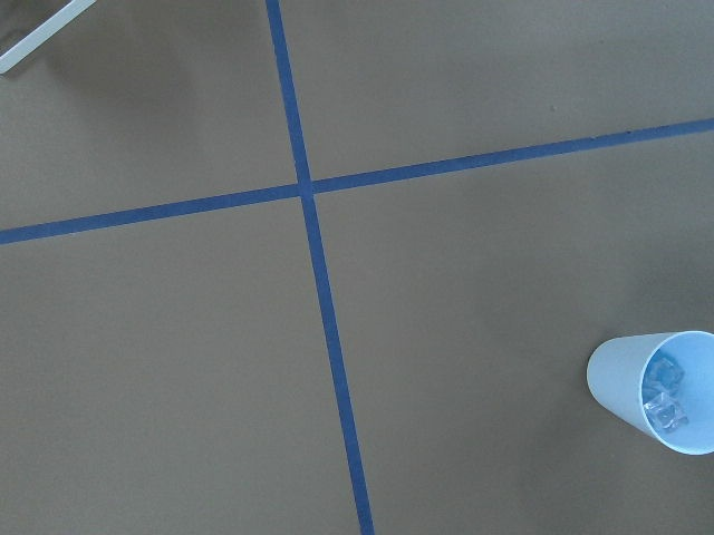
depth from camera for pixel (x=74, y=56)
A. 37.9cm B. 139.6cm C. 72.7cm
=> A
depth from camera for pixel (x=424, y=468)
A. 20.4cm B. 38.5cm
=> B
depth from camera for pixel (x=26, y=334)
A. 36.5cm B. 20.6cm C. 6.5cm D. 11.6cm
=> A
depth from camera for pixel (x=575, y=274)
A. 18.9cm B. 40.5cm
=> B
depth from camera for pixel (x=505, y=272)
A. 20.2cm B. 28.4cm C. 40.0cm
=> C
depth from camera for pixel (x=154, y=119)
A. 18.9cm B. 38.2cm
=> B
